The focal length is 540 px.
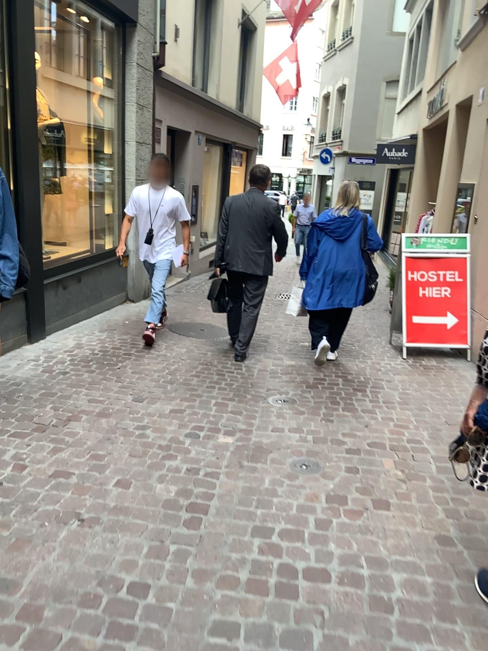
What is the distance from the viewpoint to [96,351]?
14.9 ft

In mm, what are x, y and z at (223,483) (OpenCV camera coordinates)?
(-95, 806, 2654)

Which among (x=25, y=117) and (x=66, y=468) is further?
(x=25, y=117)

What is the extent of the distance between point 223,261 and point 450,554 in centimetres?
305

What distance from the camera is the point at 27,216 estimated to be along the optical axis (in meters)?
3.18

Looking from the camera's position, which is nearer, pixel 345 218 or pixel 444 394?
pixel 444 394

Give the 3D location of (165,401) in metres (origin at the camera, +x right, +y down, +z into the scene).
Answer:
(-0.52, 0.56, 3.64)

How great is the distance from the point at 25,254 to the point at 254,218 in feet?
6.55

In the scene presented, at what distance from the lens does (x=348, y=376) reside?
14.6 feet

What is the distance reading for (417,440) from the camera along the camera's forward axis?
3248mm

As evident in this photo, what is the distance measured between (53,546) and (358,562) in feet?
3.85

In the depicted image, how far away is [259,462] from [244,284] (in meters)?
2.07

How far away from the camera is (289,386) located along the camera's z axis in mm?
4141

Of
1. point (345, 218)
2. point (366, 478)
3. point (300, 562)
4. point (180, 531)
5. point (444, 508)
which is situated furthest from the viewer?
point (345, 218)

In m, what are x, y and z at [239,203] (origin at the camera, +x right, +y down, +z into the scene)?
(-0.03, -0.96, 4.54)

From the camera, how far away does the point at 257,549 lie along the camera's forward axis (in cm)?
216

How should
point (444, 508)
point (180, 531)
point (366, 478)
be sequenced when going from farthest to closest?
point (366, 478) → point (444, 508) → point (180, 531)

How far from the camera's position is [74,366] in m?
4.13

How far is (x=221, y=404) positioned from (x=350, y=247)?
1.76m

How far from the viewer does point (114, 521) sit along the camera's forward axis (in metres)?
2.26

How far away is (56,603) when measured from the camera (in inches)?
70.5

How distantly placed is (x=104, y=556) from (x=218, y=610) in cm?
50
